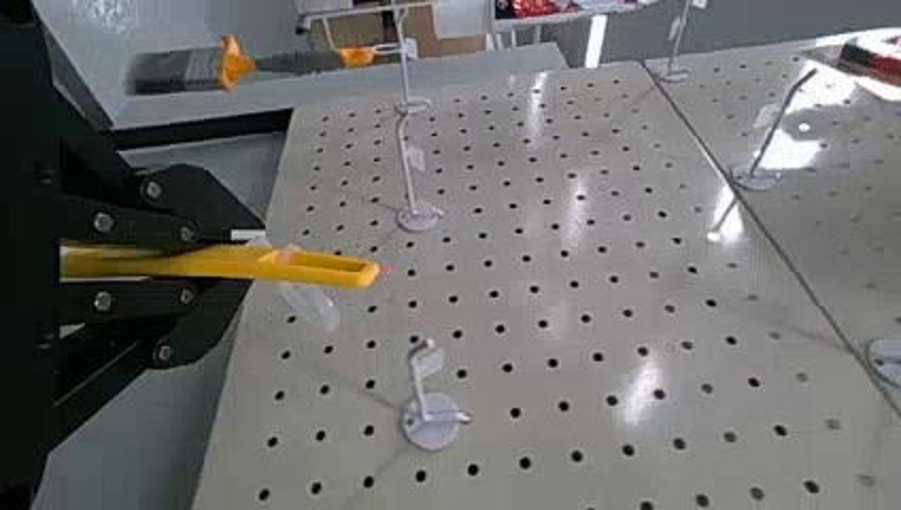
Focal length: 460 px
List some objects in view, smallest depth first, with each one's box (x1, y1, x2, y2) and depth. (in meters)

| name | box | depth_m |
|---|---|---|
| white metal display hook | [402, 338, 472, 450] | 0.266 |
| white metal display hook | [731, 68, 818, 191] | 0.384 |
| white metal display hook | [654, 0, 693, 83] | 0.499 |

